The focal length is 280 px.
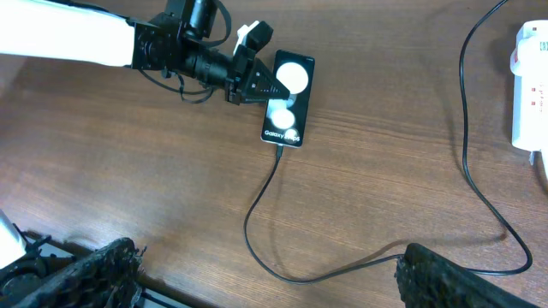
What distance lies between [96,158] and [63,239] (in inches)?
6.65

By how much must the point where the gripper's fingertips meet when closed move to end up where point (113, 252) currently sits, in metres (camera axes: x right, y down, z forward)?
(-0.047, -0.005, -0.013)

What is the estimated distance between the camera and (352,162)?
0.439m

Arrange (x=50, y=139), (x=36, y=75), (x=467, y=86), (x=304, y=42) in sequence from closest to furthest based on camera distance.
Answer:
(x=467, y=86) < (x=304, y=42) < (x=50, y=139) < (x=36, y=75)

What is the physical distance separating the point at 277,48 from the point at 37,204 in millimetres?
607

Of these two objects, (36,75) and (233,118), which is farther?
(36,75)

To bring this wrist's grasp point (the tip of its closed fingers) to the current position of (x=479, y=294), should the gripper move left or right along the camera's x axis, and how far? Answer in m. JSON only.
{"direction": "right", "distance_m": 0.047}

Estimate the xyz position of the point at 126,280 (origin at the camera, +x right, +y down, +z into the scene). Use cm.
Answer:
(-4.7, 4.1, 8.8)

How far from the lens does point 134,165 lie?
554 millimetres

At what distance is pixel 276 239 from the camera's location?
0.424m

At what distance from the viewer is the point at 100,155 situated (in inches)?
23.24

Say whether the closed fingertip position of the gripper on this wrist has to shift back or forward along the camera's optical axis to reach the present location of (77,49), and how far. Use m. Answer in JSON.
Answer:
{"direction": "forward", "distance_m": 0.205}

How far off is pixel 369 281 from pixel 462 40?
0.424 meters

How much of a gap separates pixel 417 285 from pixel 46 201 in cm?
72.1

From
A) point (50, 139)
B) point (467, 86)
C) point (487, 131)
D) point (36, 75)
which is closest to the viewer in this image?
point (487, 131)

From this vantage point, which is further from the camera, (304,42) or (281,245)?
(304,42)

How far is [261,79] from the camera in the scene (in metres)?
0.447

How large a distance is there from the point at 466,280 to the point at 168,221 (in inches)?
19.12

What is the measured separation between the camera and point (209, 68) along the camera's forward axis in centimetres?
42.7

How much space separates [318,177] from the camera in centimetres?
44.4

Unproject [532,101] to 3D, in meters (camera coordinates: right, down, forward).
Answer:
(0.356, -0.071, 0.376)

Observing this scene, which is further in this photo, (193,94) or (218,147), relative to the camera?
(193,94)

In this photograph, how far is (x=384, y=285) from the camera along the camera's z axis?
1.196 feet

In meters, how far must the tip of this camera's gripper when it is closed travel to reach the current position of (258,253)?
0.350

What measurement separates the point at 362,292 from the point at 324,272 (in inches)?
2.12

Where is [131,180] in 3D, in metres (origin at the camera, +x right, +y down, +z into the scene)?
(-0.275, 0.053, 0.543)

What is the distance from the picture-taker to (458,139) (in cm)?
40.8
